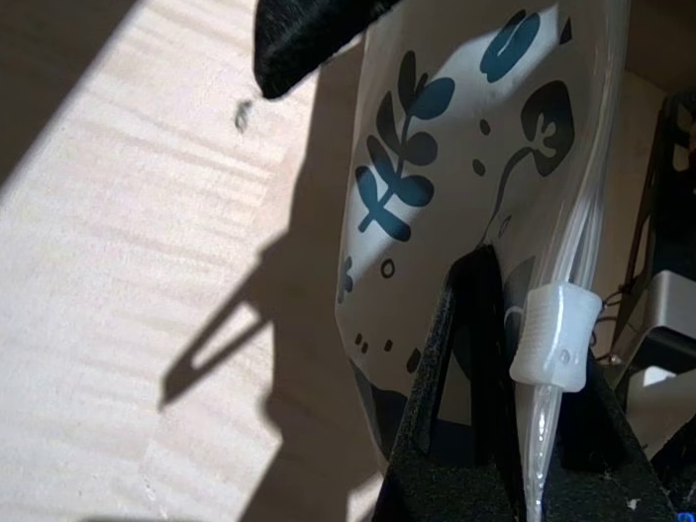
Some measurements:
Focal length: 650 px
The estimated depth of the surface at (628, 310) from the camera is 0.519 m.
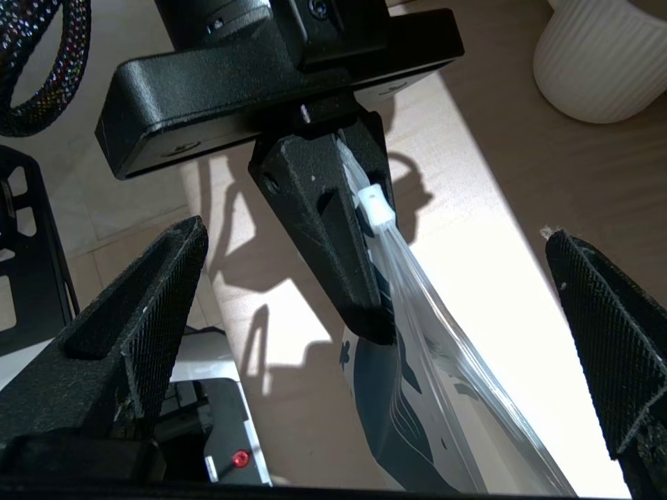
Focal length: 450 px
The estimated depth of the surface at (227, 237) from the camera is 0.308 m.
